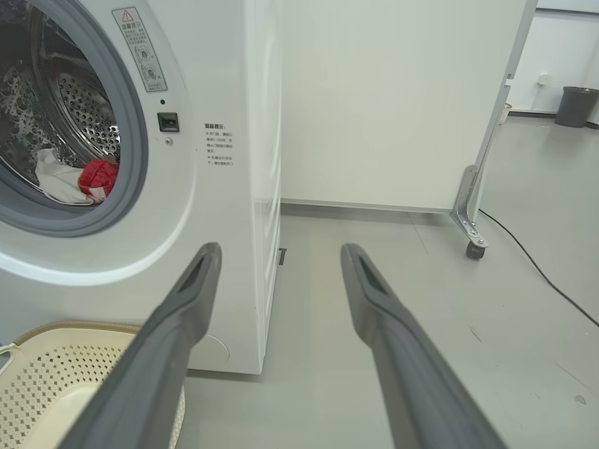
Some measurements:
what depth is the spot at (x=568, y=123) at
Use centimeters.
304.4
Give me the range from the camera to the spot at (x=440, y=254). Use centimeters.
94.3
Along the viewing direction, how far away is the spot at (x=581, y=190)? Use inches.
56.7
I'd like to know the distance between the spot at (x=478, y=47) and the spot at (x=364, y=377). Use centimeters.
81.3
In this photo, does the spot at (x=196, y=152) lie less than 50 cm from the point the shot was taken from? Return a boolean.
true
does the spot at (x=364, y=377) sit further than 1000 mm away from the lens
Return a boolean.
false
